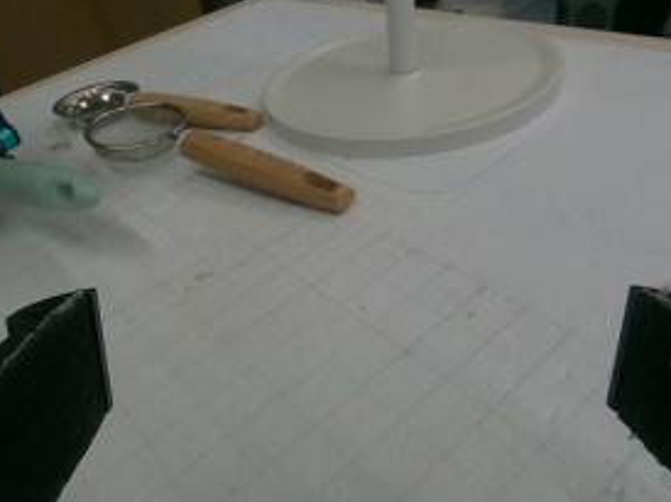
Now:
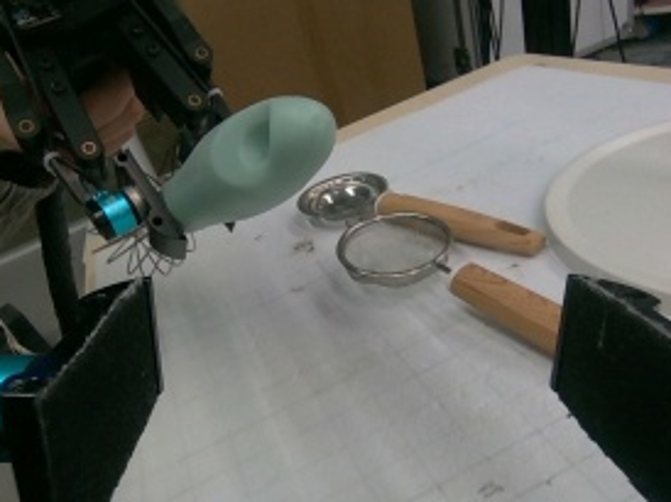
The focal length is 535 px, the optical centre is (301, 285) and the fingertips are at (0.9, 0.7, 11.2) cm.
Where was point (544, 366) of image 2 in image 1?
[251, 197]
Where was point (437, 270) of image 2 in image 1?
[173, 141]
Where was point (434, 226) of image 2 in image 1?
[174, 112]
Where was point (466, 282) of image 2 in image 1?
[192, 143]
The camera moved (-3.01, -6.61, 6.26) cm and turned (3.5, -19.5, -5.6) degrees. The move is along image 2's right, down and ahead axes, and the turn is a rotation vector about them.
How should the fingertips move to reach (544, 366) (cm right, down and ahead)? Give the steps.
Same point in image 1: (251, 197)
Lens distortion: small
Without the rotation = (251, 197) rotated by (-3.5, 19.5, 5.6) degrees = (443, 233)
Shift in y = 233 - 366 = -133 px
Pixels from centre = 233 - 285 = -52 px
Depth = (focal length * move down - pixels from centre * move ahead) / shift = (535 * (-6.61) - (-52) * 6.26) / (-133) = (-3536.35 - (-325.52)) / (-133) = -3210.83 / (-133) = 24.1 cm
Right of the camera = (x - centre x) * depth / focal length = (544 - 301) * 24.1 / 535 = 10.9 cm
Down from the camera = (y - centre y) * depth / focal length = (366 - 285) * 24.1 / 535 = 3.6 cm
Offset = (right, down, depth) - fingertips = (10.9, 3.6, 24.1) - (0.9, 0.7, 11.2) = (10.0, 2.9, 12.9) cm
Between the fingers? no
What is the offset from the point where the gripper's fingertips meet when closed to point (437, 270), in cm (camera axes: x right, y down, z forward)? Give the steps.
Same point in image 1: (173, 141)
Lens distortion: small
Without the rotation = (173, 141) rotated by (-3.5, 19.5, 5.6) degrees = (371, 175)
Shift in y = 175 - 270 = -95 px
Pixels from centre = 175 - 285 = -110 px
Depth = (focal length * move down - pixels from centre * move ahead) / shift = (535 * (-6.61) - (-110) * 6.26) / (-95) = (-3536.35 - (-688.6)) / (-95) = -2847.75 / (-95) = 30.0 cm
Right of the camera = (x - centre x) * depth / focal length = (437 - 301) * 30.0 / 535 = 7.6 cm
Down from the camera = (y - centre y) * depth / focal length = (270 - 285) * 30.0 / 535 = -0.8 cm
Offset = (right, down, depth) - fingertips = (7.6, -0.8, 30.0) - (0.9, 0.7, 11.2) = (6.7, -1.5, 18.8) cm
Between the fingers? no
